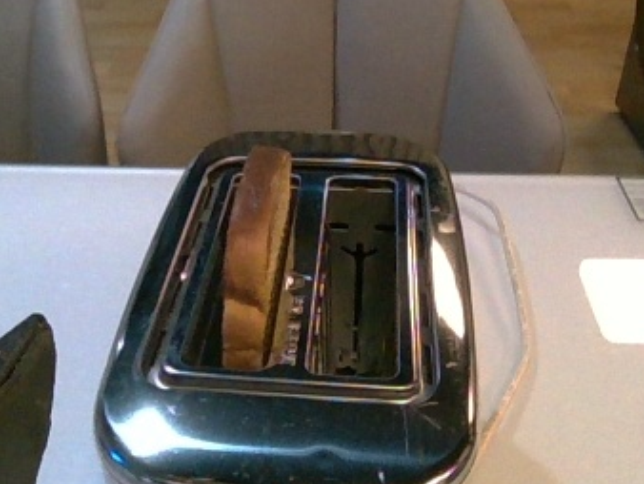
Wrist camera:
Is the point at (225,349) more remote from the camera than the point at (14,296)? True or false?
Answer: False.
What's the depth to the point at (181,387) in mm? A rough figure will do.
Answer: Approximately 295 mm.
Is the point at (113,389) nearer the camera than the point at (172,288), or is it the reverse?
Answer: The point at (113,389) is in front.
